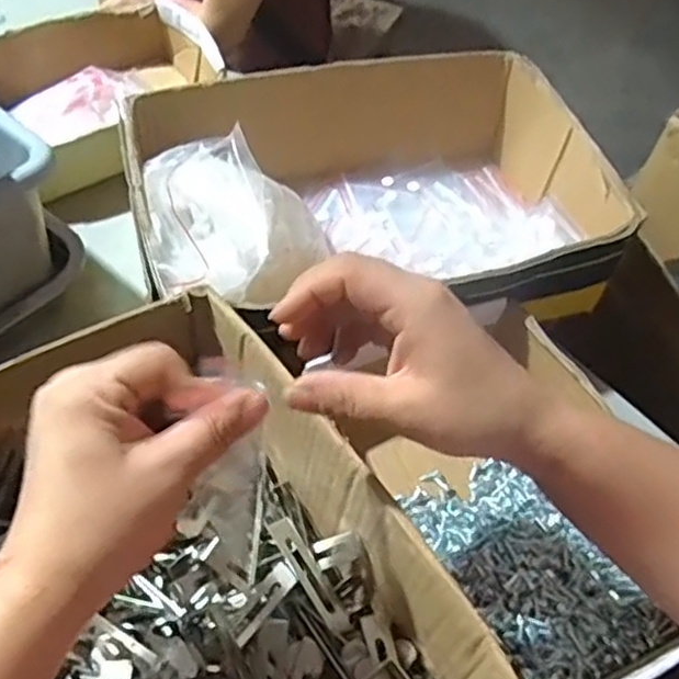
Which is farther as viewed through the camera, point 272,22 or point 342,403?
point 272,22

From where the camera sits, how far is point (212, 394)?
1.017 ft

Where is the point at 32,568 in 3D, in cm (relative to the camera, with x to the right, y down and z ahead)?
(-10.9, 8.1, 25.9)

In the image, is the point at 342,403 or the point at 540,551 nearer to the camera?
the point at 342,403

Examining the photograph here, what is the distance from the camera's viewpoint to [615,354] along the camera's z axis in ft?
2.11

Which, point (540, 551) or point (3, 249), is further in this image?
point (3, 249)

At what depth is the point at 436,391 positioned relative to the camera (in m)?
0.32

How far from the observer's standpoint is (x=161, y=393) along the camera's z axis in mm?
298

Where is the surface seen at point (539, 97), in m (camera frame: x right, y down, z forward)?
(0.166, -0.201, 0.608)

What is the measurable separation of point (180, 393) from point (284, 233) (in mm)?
230

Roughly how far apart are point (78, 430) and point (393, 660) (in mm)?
211

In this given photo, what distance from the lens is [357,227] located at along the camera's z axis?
0.61 metres

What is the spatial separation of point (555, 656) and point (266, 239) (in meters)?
0.31

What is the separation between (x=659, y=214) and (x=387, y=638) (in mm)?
419

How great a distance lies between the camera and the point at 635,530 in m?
0.34

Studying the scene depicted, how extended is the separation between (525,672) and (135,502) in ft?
0.88

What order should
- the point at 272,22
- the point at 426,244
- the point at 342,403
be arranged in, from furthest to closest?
1. the point at 272,22
2. the point at 426,244
3. the point at 342,403

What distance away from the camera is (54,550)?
0.863ft

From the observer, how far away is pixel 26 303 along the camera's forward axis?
0.54 m

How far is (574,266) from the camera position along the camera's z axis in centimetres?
51.1

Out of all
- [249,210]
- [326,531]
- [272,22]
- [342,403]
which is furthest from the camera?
[272,22]

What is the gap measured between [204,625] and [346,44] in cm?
117.8

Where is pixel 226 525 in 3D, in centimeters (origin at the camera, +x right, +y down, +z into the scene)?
(-6.9, 11.3, 44.6)
